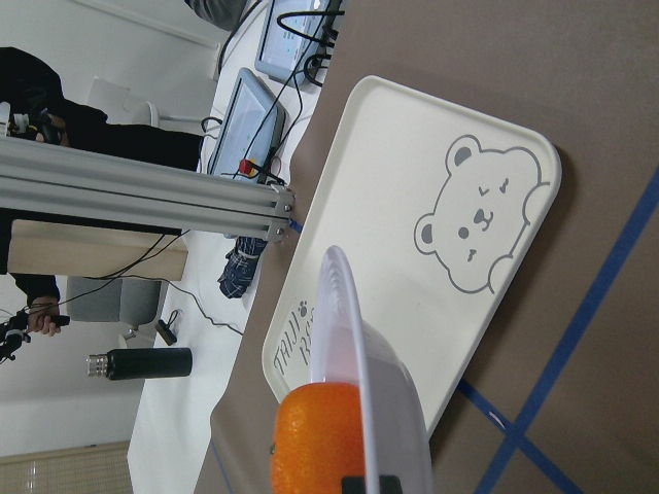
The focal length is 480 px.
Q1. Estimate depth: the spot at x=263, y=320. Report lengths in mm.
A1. 642 mm.

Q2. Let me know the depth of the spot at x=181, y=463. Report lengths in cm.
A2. Somewhere near 112.3 cm.

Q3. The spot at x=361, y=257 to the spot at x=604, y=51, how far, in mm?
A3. Roughly 264 mm in a straight line.

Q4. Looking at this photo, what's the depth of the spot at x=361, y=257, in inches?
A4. It's about 18.8 in away.

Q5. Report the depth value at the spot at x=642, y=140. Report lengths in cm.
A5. It's roughly 27.7 cm from the lens.

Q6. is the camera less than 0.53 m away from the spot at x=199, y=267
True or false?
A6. False

